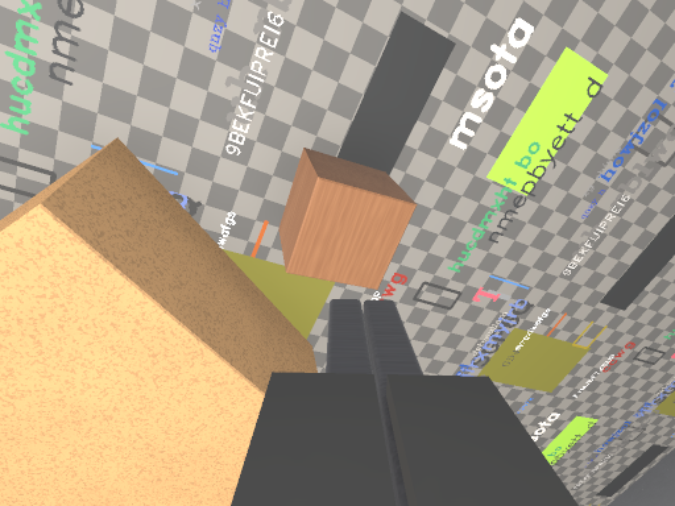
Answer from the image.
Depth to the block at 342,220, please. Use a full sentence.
From where the picture was taken, the block at 342,220 is about 19.4cm away.
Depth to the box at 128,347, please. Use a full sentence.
From where the picture was taken, the box at 128,347 is about 16.1cm away.
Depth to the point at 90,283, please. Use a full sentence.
From where the picture was taken, the point at 90,283 is about 14.3cm away.
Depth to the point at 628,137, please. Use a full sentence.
From where the picture was taken, the point at 628,137 is about 26.8cm away.
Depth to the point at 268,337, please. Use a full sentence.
From where the picture was taken, the point at 268,337 is about 23.4cm away.
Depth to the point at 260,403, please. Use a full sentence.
From where the picture was taken, the point at 260,403 is about 19.3cm away.
